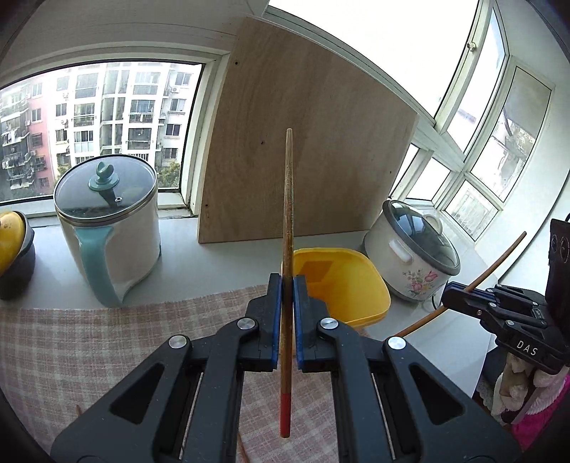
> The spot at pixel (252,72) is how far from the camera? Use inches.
Its depth is about 10.7in.
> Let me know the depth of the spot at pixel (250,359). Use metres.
Maybe 0.066m.
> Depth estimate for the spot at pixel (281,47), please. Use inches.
Its depth is about 10.4in.
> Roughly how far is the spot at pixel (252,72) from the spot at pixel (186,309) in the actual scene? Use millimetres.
Roughly 376mm.
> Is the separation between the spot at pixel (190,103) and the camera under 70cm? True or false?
true
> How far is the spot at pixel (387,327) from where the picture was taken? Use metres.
Somewhere near 0.401m.
